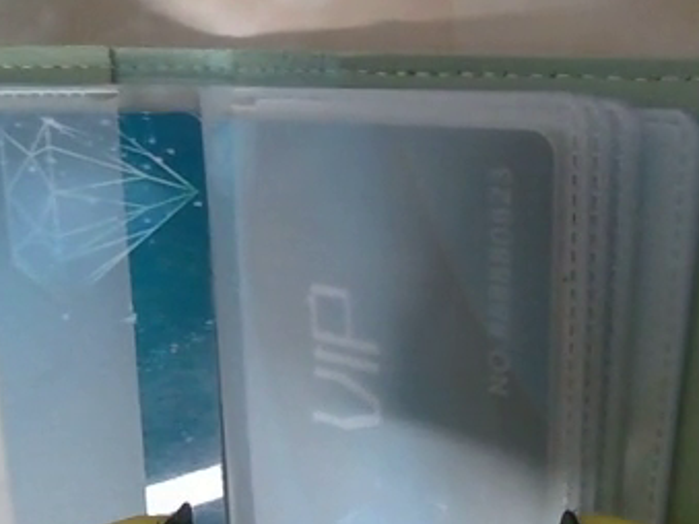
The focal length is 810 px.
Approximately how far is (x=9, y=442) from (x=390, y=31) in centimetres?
9.1

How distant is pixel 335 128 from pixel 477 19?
2.3 cm

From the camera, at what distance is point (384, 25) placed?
0.359ft

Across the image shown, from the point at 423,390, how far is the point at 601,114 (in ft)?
0.132

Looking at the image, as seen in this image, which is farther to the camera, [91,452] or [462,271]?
[91,452]

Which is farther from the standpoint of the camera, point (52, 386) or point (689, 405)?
point (52, 386)

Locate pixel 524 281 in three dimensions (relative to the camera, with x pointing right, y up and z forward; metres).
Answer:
(0.020, -0.002, 0.093)

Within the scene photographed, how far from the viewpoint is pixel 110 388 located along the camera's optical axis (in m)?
0.129

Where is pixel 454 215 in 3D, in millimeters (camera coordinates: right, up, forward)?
(12, 6, 96)

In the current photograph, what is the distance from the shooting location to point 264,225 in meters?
0.113

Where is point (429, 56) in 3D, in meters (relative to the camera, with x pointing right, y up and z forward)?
(0.011, 0.027, 0.107)

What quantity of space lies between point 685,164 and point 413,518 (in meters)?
0.057

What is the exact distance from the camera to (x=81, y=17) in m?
0.144

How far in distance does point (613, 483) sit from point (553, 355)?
0.063 feet

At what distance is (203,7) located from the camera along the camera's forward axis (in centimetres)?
12.7

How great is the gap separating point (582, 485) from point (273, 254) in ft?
0.164

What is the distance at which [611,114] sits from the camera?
88 mm

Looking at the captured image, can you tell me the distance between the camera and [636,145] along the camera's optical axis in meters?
0.089

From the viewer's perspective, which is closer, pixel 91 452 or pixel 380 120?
pixel 380 120

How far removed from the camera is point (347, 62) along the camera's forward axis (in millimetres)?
114

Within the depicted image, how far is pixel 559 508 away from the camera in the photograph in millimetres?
98
